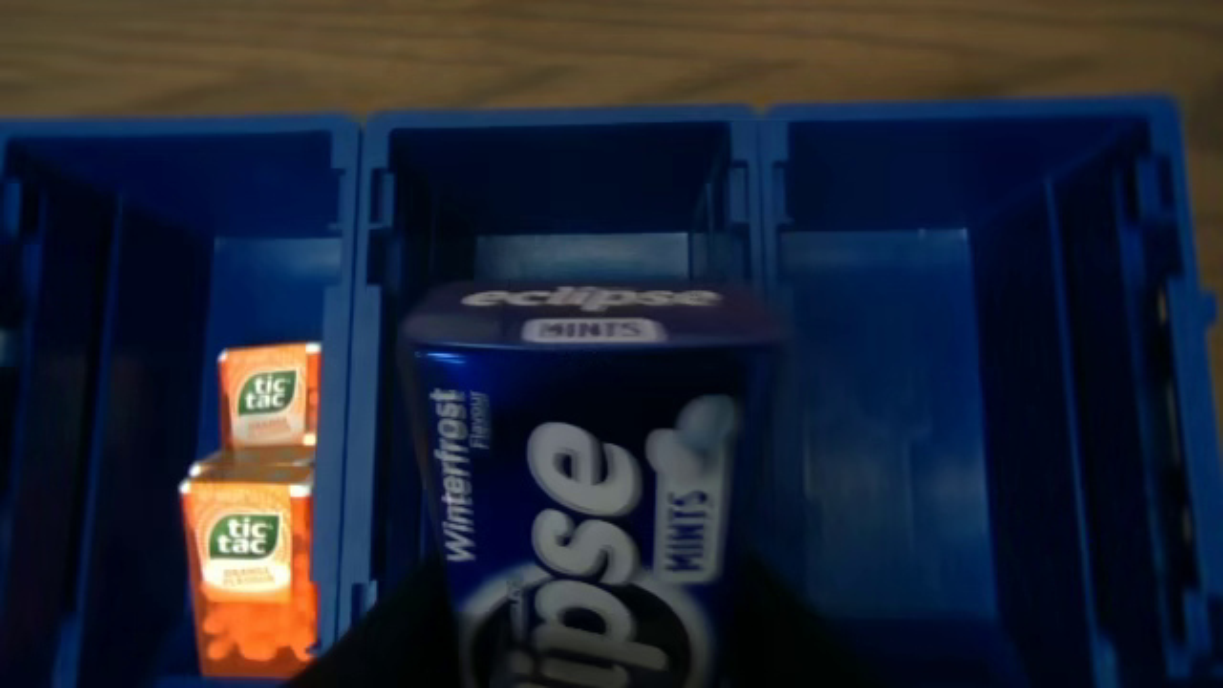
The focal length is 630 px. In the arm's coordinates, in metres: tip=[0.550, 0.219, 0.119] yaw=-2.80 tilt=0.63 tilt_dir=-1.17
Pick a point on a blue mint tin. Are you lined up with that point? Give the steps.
Blue mint tin: pixel (595, 476)
Spot straight below the gripper: (609, 542)
Gap right in the picture: about 0.000 m
Gap up in the picture: about 0.013 m
Picture right, in the arm's axes = (cos(yaw), sin(yaw)) = (cos(-2.80), sin(-2.80)) = (-0.942, -0.335)
Picture up, in the arm's axes = (-sin(yaw), cos(yaw)) = (0.335, -0.942)
Move = gap right * picture right + gap up * picture up = 0.000 * (-0.942, -0.335) + 0.013 * (0.335, -0.942) = (0.004, -0.012) m
Target = tip + move = (0.550, 0.219) + (0.004, -0.012) = (0.554, 0.207) m
Distance to move = sqrt(0.004^2 + (-0.012)^2) = 0.013 m
Lined up (within 0.02 m)? 0.013 < 0.02, so yes
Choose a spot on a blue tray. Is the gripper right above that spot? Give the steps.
Blue tray: pixel (753, 132)
Spot straight below the gripper: (609, 542)
Gap right in the picture: about 0.032 m
Gap up in the picture: about 0.092 m
Picture right, in the arm's axes = (cos(yaw), sin(yaw)) = (cos(-2.80), sin(-2.80)) = (-0.942, -0.335)
Picture up, in the arm's axes = (-sin(yaw), cos(yaw)) = (0.335, -0.942)
Move = gap right * picture right + gap up * picture up = 0.032 * (-0.942, -0.335) + 0.092 * (0.335, -0.942) = (0.001, -0.097) m
Target = tip + move = (0.550, 0.219) + (0.001, -0.097) = (0.551, 0.122) m
Distance to move = sqrt(0.001^2 + (-0.097)^2) = 0.097 m
Lined up (within 0.02 m)? 0.097 >= 0.02, so no
